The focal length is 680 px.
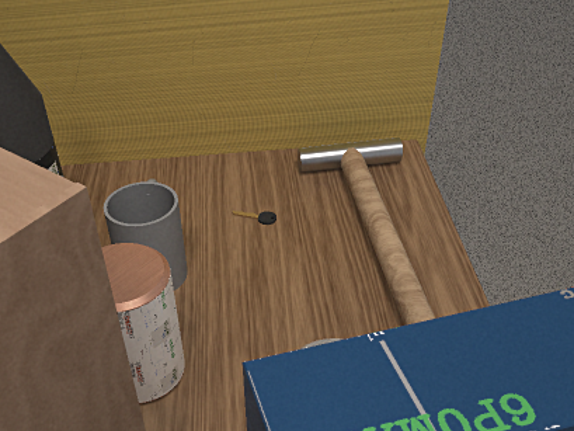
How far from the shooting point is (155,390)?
0.509m

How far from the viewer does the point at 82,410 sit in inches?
13.25

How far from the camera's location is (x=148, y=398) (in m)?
0.510

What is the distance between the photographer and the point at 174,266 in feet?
1.993

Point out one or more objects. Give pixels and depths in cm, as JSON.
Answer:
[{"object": "hammer", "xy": [375, 214], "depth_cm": 67.1}, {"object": "mug", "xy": [155, 233], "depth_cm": 57.3}]
